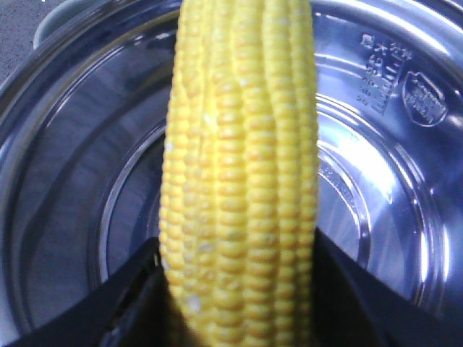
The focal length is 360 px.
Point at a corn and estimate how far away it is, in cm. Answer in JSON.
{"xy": [236, 213], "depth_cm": 9.2}
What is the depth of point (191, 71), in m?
0.10
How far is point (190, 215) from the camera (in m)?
0.10
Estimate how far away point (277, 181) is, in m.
0.09
